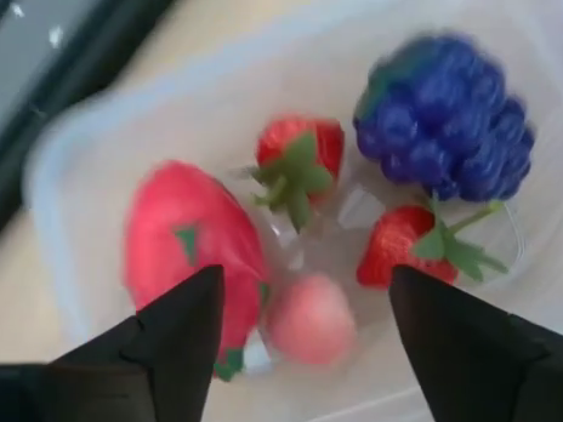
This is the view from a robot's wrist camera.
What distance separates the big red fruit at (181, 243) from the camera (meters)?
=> 0.117 meters or so.
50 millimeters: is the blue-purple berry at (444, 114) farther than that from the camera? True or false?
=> true
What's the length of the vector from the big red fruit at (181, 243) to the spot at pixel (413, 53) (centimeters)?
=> That's roughly 8.9 centimeters.
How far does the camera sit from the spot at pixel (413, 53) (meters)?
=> I'd say 0.118 meters.
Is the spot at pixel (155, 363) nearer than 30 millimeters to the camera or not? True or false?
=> false
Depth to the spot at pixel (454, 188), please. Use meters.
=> 0.126 meters.
